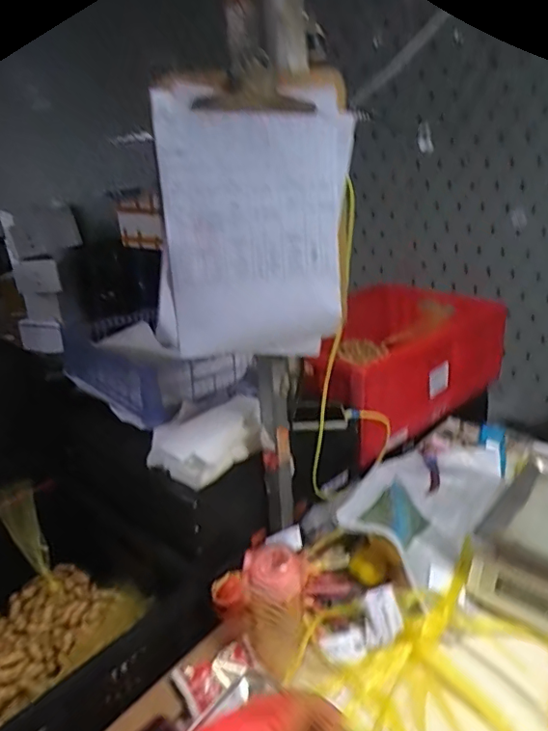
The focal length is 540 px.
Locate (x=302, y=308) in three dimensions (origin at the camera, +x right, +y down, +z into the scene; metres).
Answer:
(0.036, -0.072, 0.681)

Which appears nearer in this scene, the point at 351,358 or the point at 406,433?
the point at 406,433

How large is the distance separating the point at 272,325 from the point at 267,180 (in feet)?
0.587

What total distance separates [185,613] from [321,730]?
0.498 m

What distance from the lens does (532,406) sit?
257.2 cm

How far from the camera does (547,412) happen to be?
8.384ft

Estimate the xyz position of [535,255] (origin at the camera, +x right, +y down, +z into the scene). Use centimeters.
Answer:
(110.8, -46.7, 229.0)

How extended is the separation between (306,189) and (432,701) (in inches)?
25.64

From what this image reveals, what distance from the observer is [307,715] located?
30.3 centimetres

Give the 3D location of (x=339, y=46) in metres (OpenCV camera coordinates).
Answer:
(0.097, -0.474, 0.805)

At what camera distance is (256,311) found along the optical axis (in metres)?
0.668

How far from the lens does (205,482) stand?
0.780 m

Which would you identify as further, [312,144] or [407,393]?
[407,393]

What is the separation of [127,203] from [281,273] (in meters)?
2.290

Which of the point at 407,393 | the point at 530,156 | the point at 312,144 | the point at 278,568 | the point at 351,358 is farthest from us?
the point at 530,156

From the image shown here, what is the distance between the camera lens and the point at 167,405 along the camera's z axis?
0.931 meters

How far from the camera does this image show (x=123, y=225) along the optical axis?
275.4 centimetres

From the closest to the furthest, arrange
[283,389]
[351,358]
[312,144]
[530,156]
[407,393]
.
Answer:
[312,144] < [283,389] < [407,393] < [351,358] < [530,156]

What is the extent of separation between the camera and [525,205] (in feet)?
7.296

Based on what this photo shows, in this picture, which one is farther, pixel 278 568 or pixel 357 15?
pixel 357 15

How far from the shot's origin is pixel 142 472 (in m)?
1.287

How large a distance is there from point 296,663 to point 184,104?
690mm

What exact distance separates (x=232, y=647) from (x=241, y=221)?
557 millimetres
